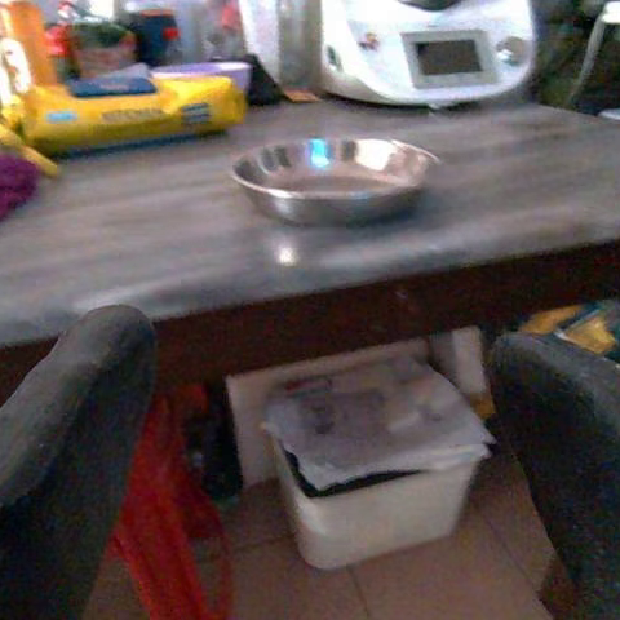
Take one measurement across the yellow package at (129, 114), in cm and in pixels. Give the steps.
Real size ~ 23.8 cm
Endpoints: (21, 121), (246, 107)
Apparent size = sqrt((246 - 21)**2 + (121 - 107)**2) = 225 px
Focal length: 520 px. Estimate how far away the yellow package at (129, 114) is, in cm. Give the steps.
Depth = focal length * real size / apparent size = 520 * 23.8 / 225 = 55.0 cm
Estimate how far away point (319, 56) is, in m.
0.867
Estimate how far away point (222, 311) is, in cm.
30.3
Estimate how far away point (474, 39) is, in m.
0.693
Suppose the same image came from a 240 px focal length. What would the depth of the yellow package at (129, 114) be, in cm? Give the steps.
Depth = focal length * real size / apparent size = 240 * 23.8 / 225 = 25.4 cm
